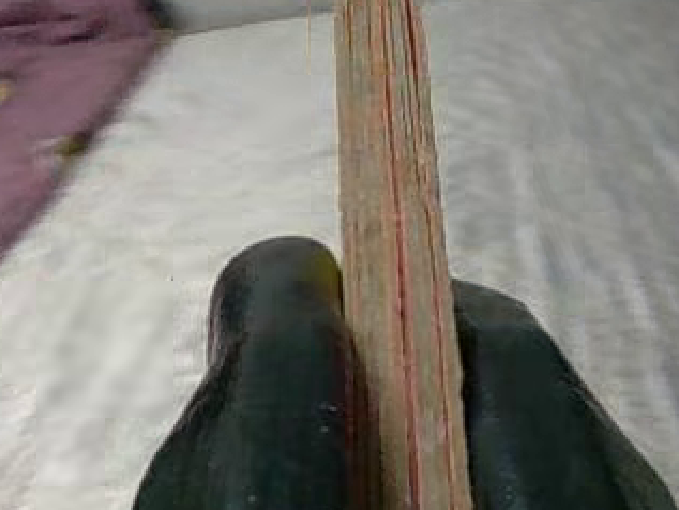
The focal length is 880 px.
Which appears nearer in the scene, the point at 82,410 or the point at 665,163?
the point at 82,410

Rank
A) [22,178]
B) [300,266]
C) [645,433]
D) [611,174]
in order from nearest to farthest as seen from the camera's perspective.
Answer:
1. [300,266]
2. [645,433]
3. [611,174]
4. [22,178]

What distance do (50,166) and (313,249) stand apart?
1.046 meters

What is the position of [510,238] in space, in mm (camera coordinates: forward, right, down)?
(797, 154, -15)

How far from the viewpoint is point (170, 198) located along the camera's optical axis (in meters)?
0.984

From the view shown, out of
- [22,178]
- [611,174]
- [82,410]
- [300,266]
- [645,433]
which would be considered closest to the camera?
[300,266]

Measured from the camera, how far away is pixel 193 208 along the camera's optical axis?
953mm

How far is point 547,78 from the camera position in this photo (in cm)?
108.8

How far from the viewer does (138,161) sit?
1.089 meters

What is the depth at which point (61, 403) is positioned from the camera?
2.339 feet

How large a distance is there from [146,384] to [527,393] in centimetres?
67.0

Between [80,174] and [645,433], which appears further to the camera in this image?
[80,174]

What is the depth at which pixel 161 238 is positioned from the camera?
910mm

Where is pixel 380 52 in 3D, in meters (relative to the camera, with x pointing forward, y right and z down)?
(0.106, 0.005, -0.025)

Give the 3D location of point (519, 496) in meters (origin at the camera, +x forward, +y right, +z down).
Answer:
(0.063, 0.013, 0.017)

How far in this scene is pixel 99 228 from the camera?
954mm

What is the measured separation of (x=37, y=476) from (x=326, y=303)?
626 mm

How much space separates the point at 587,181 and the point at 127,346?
46.5 centimetres

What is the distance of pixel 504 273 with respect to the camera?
753 millimetres

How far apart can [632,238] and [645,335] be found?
13.4 centimetres

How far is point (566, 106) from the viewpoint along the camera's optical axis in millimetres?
1007

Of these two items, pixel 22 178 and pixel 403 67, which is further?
pixel 22 178
